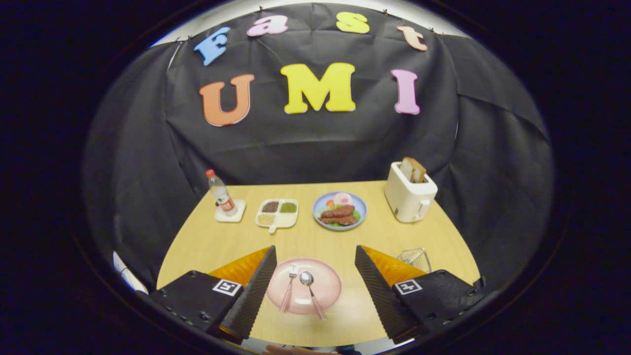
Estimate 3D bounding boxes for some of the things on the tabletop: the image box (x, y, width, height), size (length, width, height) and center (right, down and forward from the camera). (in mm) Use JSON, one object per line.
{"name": "white divided dish", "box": [255, 198, 44, 35], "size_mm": [154, 122, 18], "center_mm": [-148, 175, 561]}

